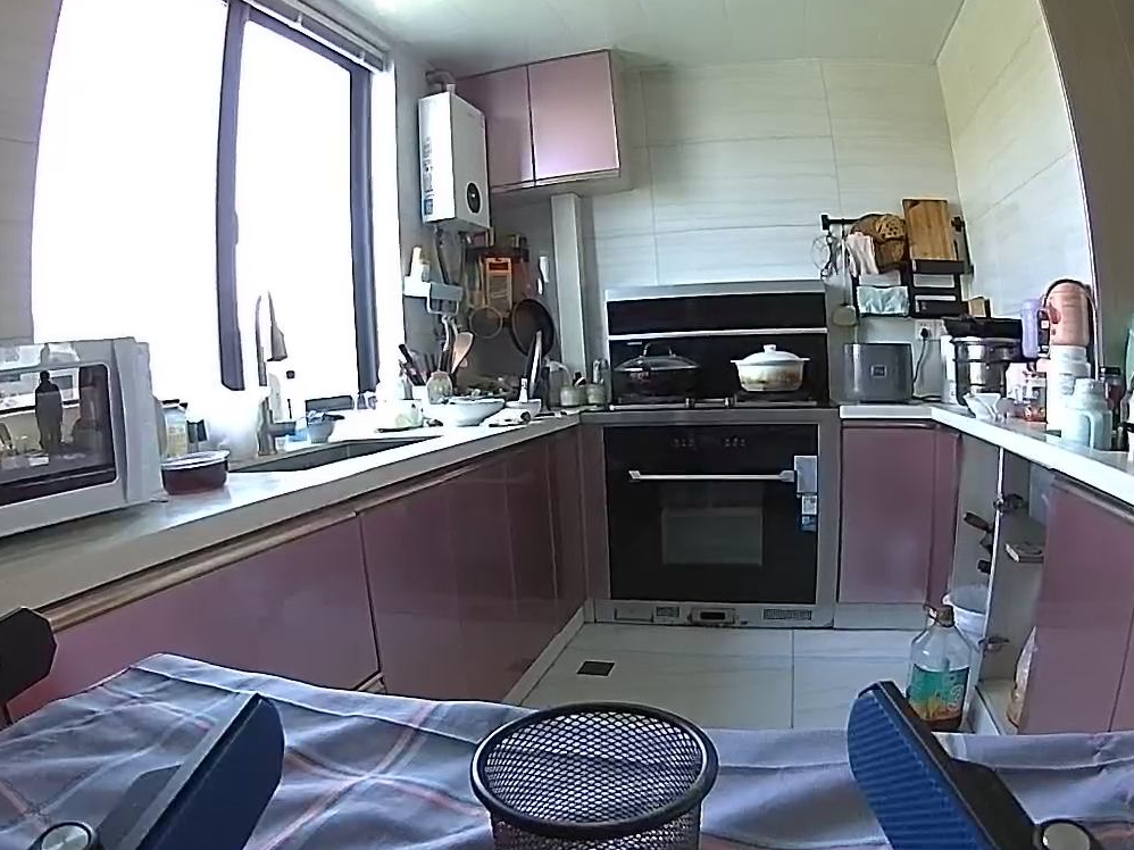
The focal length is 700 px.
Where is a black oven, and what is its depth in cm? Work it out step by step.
Position in the image: (713, 509)
Edges: (608, 514), (817, 514)
Apparent span = 817 - 608 = 209 px
Real span ≈ 74.6 cm
Distance = focal length × real span / apparent span = 700 × 74.6 / 209 = 249.9 cm
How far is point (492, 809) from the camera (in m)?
0.220
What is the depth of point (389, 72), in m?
2.217
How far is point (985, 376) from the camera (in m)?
1.771
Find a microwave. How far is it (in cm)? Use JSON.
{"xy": [49, 432], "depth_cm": 74.6}
